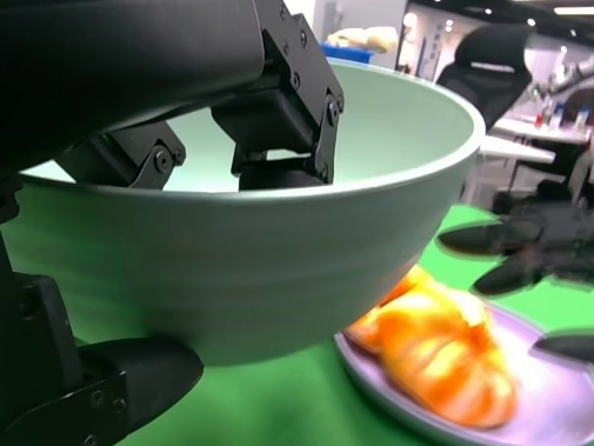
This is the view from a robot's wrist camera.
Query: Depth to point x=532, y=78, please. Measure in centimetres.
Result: Its depth is about 182.7cm.
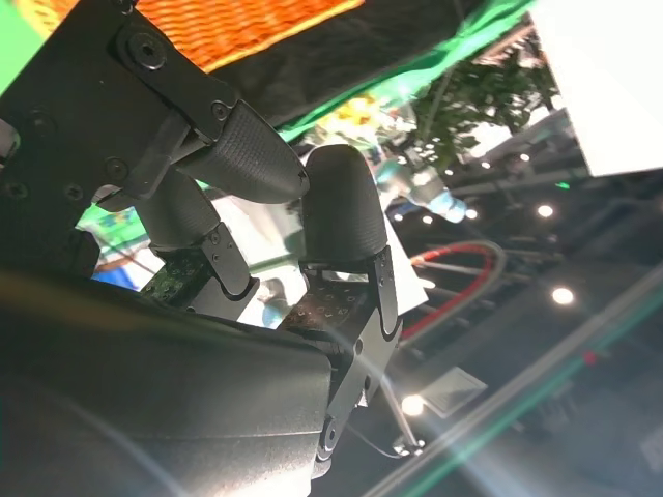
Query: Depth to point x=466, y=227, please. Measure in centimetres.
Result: Its depth is about 566.8cm.
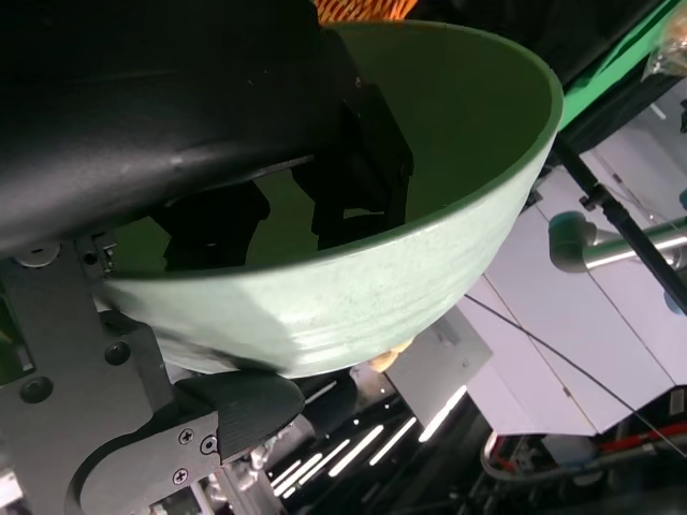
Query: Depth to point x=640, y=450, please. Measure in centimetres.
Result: Its depth is about 344.2cm.
